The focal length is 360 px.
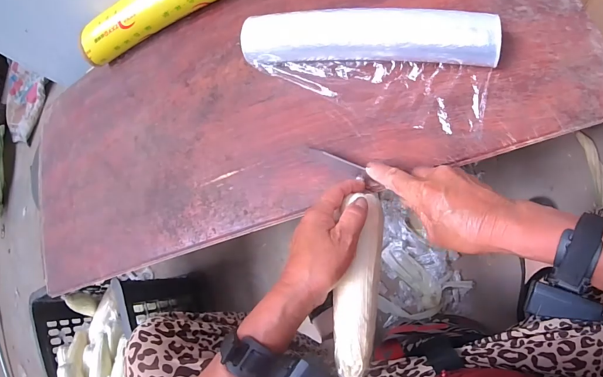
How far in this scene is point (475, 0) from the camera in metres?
0.380

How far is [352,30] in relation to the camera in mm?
372

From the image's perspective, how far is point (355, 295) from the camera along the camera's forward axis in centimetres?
31.9

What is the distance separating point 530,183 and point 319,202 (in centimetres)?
46.5

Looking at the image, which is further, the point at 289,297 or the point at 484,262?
the point at 484,262

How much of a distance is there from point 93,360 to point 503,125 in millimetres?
723

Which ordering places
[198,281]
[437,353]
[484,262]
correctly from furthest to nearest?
[198,281], [484,262], [437,353]

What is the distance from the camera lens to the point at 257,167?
0.434m

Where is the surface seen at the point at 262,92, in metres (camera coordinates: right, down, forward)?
(-0.053, -0.122, 0.453)

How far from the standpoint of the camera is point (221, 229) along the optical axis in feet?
1.433

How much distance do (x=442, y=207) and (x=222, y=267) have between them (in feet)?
1.945

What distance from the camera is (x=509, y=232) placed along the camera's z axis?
25.1cm

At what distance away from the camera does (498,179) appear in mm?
596

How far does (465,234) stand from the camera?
0.899 ft

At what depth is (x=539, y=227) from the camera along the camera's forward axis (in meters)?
0.239

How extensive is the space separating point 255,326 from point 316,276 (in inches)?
2.69

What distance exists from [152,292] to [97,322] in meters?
0.166

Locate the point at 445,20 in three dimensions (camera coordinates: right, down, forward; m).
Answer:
(0.146, -0.183, 0.334)

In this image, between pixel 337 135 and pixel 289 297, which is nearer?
pixel 289 297

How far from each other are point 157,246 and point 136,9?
353 mm

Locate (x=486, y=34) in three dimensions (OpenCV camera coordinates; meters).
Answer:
(0.185, -0.166, 0.316)

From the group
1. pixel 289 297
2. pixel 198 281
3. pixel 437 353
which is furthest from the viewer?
pixel 198 281
